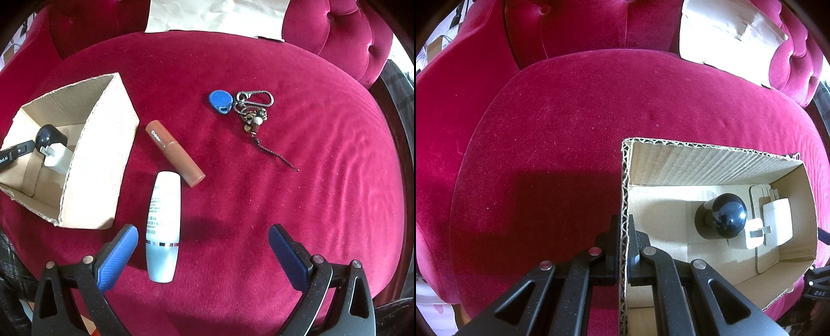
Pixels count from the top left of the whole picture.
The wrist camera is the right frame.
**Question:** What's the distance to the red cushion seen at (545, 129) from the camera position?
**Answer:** 7.4 inches

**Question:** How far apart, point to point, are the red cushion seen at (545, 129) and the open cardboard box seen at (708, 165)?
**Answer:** 7.7 inches

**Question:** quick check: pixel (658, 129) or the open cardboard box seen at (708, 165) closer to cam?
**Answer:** the open cardboard box seen at (708, 165)

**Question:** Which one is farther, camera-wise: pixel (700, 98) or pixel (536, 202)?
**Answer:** pixel (700, 98)

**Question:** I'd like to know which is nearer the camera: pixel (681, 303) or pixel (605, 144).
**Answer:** pixel (681, 303)

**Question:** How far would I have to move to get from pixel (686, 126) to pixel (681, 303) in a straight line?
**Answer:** 7.4 inches

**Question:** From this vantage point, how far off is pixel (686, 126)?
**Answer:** 7.1 inches

